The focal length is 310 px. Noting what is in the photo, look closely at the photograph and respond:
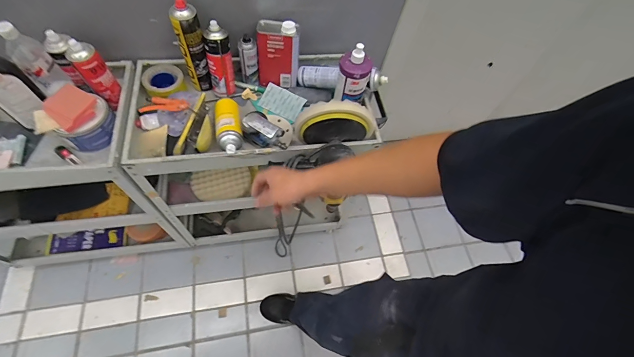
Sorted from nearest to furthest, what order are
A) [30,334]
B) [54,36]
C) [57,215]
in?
[54,36] < [57,215] < [30,334]

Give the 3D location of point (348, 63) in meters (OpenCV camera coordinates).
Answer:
(0.077, -0.281, 0.751)

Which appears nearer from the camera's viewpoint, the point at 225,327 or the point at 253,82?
the point at 253,82

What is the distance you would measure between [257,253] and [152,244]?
1.398 ft

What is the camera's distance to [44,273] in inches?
49.78

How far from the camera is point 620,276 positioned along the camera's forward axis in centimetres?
19.5

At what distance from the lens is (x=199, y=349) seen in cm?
118.3

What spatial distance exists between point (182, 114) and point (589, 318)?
35.67 inches

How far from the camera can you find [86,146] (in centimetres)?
79.8

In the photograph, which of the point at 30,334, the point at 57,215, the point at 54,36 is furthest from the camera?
the point at 30,334

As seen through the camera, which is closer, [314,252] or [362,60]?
[362,60]

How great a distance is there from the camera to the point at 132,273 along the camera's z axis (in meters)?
1.293

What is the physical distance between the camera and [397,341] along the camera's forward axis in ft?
1.508

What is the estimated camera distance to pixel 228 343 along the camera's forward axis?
1201 mm

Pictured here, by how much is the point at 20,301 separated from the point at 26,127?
86.4cm

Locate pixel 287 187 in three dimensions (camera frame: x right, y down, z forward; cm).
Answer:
(-4.8, 1.4, 51.3)

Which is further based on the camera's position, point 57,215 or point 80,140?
point 57,215

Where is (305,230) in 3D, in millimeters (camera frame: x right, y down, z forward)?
(-52, 235, 1390)

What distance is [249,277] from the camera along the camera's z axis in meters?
1.319

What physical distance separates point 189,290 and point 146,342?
0.233 meters

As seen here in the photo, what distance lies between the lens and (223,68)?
2.744 ft

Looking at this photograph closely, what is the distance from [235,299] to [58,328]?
663 millimetres

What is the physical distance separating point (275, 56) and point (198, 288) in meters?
0.992
